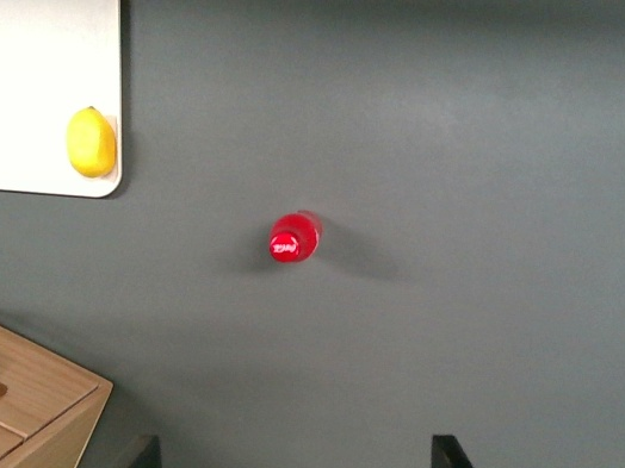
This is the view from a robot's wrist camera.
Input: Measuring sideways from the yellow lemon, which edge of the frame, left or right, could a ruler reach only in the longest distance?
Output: right
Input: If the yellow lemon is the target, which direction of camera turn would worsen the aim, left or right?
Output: right
